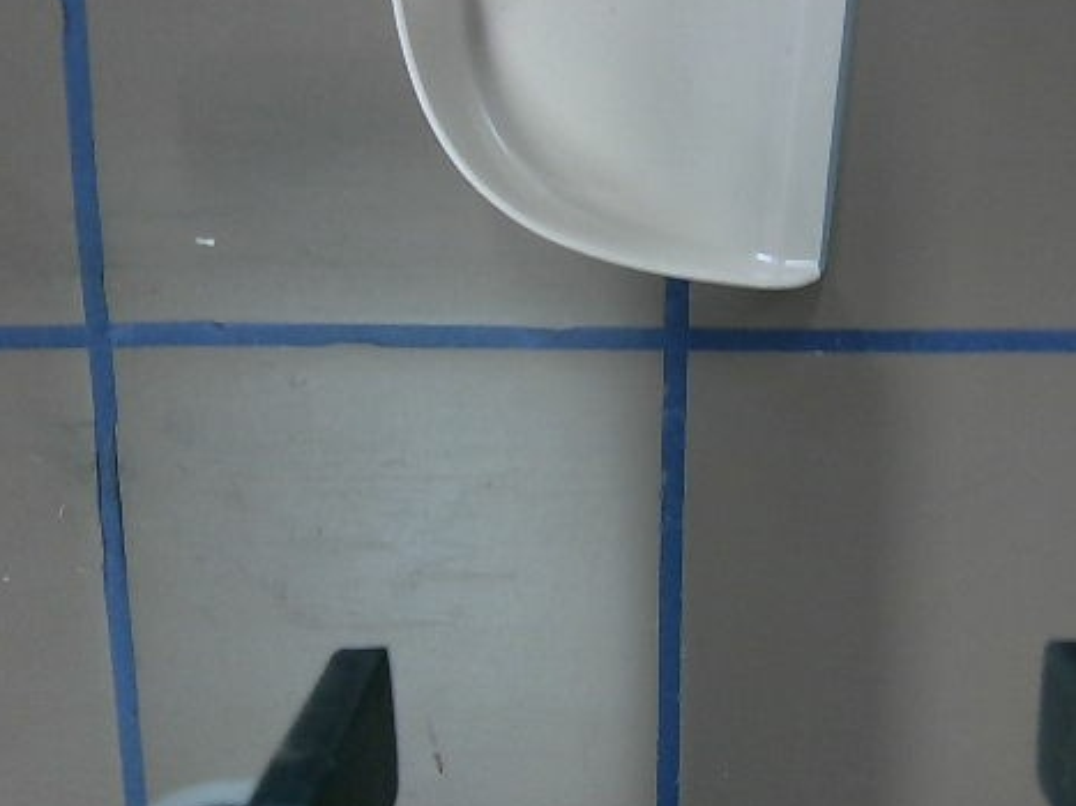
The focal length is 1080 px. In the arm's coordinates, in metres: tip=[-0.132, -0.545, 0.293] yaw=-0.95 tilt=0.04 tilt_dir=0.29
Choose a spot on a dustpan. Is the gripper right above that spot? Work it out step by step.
Dustpan: at (623, 12)
Going straight down, the gripper lands at: (672, 367)
Error right in the image ≈ -0.017 m
Error up in the image ≈ 0.140 m
Image right, in the arm's axes = (cos(yaw), sin(yaw)) = (cos(-0.95), sin(-0.95)) = (0.582, -0.813)
Image up, in the arm's axes = (-sin(yaw), cos(yaw)) = (0.813, 0.582)
Move = error right * image right + error up * image up = -0.017 * (0.582, -0.813) + 0.140 * (0.813, 0.582) = (0.104, 0.095) m
New position = tip + move = (-0.132, -0.545) + (0.104, 0.095) = (-0.028, -0.450) m
Distance to move = sqrt(0.104^2 + 0.095^2) = 0.141 m
Lined up (within 0.02 m)? 0.141 >= 0.02, so no
